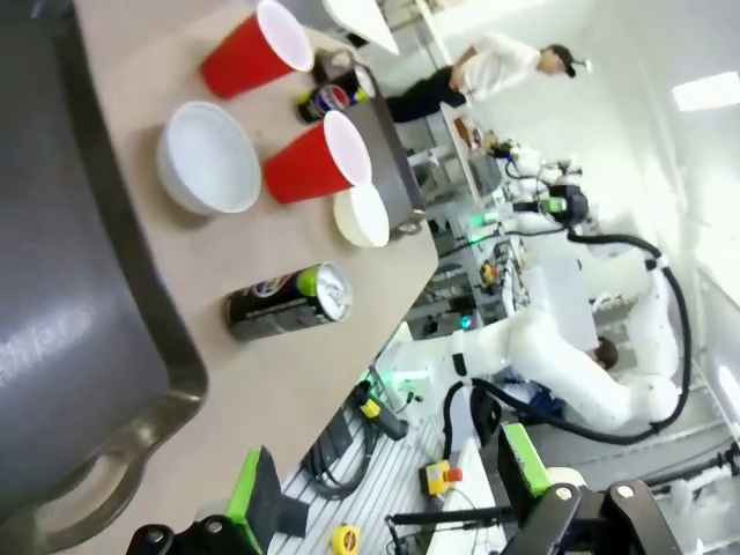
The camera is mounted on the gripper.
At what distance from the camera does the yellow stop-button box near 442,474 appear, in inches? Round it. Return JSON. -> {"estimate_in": 44}
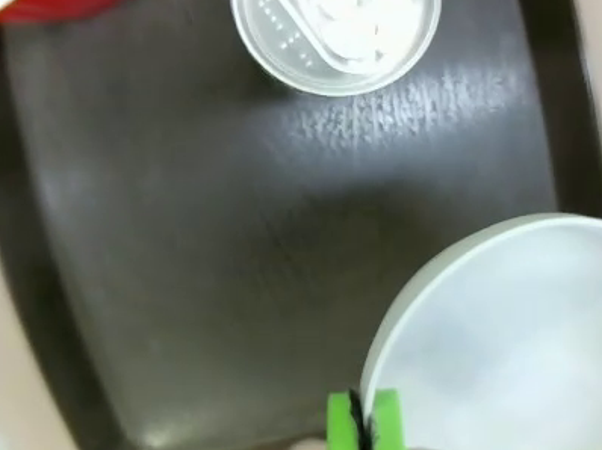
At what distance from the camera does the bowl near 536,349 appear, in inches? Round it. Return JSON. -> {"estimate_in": 6}
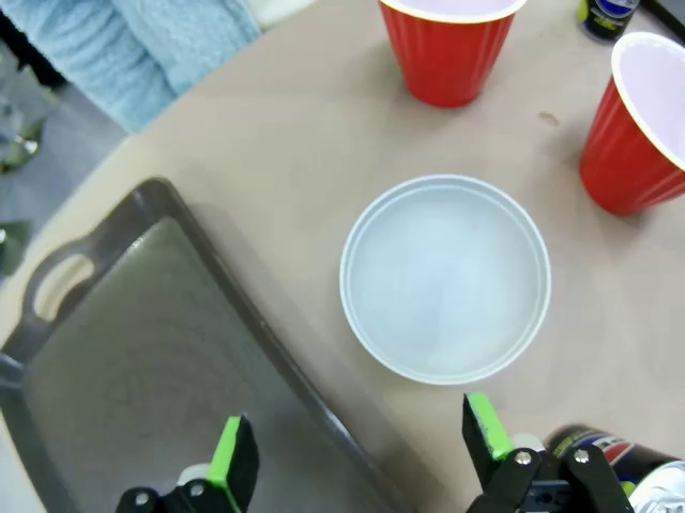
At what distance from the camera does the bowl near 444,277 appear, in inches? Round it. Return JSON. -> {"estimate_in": 9}
